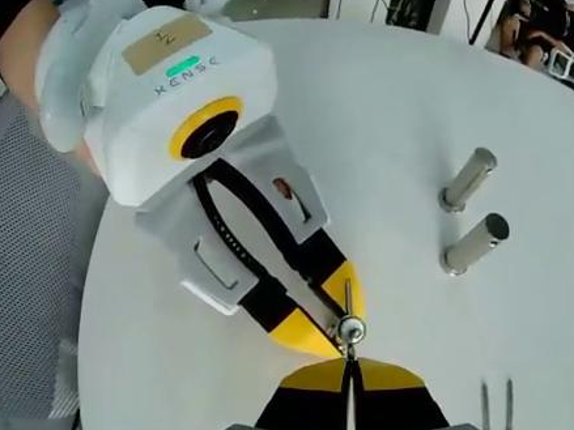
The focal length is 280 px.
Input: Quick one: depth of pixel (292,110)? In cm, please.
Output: 27.6 cm
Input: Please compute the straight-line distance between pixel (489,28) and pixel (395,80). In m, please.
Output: 1.849 m
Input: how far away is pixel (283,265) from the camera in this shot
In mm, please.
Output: 194 mm
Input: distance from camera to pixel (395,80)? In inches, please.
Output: 11.9 in
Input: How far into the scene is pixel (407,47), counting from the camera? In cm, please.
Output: 35.5 cm
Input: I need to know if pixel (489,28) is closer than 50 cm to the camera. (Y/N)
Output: N
